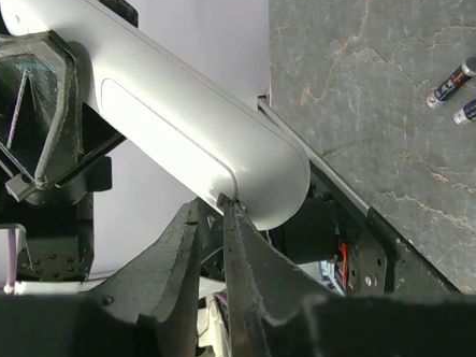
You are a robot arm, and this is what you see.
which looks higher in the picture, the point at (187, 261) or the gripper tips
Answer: The gripper tips are higher in the picture.
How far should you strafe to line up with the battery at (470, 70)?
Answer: Just about 13.8 cm right.
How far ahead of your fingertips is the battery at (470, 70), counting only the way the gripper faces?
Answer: Around 11.2 cm forward.
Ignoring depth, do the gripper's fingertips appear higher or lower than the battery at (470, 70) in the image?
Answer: The gripper's fingertips are lower in the image.
